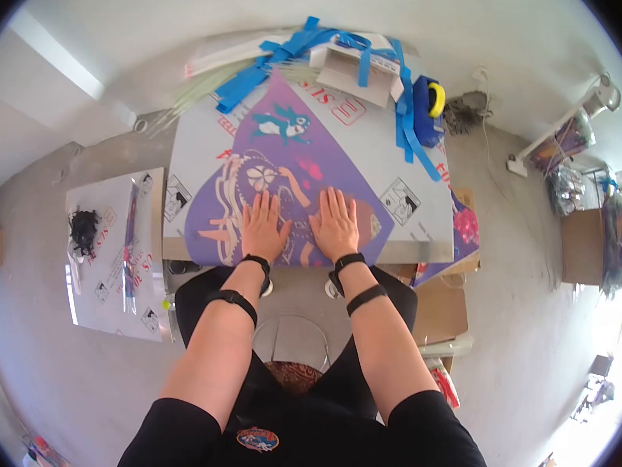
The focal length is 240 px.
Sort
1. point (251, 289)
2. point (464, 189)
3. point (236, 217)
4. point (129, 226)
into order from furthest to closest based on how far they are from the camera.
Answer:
1. point (464, 189)
2. point (129, 226)
3. point (236, 217)
4. point (251, 289)

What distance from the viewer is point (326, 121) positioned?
592mm

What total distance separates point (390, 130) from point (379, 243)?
0.318 m

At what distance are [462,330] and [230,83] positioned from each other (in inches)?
54.88

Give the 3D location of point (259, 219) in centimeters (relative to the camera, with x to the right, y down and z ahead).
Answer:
(-11.7, -3.2, 53.5)

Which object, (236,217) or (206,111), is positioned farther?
(206,111)

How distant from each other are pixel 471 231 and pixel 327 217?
790 mm

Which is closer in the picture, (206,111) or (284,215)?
(284,215)

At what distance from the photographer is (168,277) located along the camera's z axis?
0.927 m

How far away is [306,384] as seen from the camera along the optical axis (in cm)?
55.3

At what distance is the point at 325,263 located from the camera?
562mm

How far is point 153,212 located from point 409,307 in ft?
3.307

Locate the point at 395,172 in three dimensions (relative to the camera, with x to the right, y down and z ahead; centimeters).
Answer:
(22.2, -16.1, 59.0)

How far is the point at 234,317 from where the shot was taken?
32.0cm

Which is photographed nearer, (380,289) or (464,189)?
(380,289)

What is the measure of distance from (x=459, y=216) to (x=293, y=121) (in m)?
0.817

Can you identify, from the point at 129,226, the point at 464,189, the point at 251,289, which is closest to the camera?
the point at 251,289

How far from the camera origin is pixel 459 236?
0.919 meters

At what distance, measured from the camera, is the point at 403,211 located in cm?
58.4

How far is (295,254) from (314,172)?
202mm

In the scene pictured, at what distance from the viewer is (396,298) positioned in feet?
1.690

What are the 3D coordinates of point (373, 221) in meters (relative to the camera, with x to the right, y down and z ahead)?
(0.153, -0.029, 0.575)

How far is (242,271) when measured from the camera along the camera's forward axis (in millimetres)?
431
